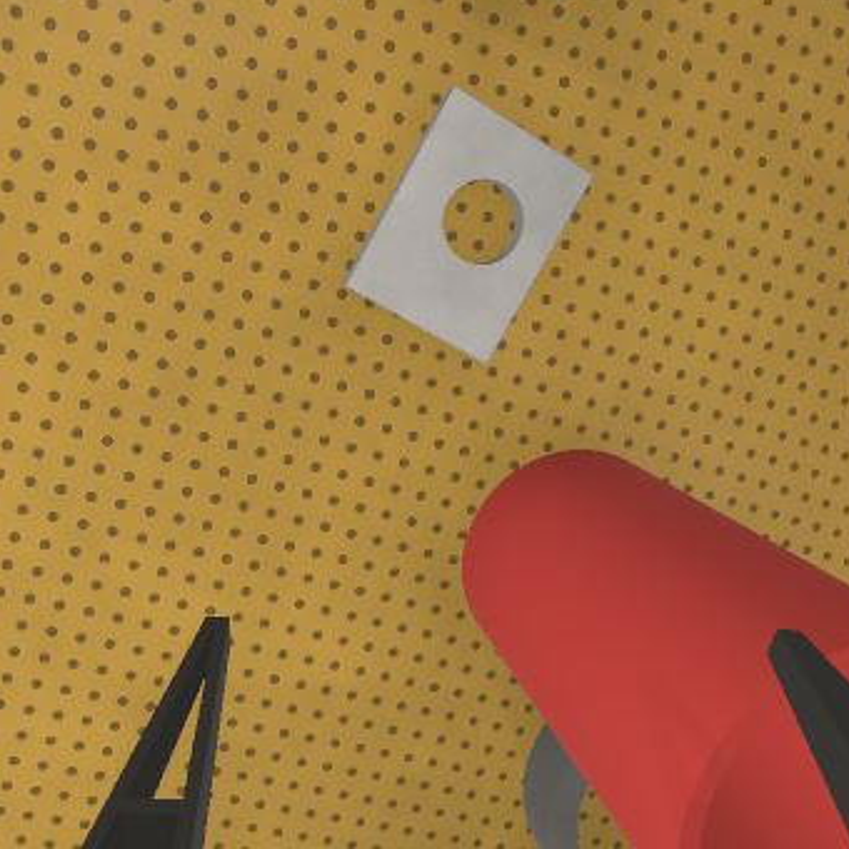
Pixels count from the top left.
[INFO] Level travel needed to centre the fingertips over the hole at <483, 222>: 0.073 meters
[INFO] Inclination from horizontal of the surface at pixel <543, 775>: 90 deg
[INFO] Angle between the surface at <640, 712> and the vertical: 0 deg
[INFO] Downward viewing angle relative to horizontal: 70 deg
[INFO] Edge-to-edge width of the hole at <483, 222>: 0.027 meters
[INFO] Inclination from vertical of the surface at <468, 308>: 90 deg
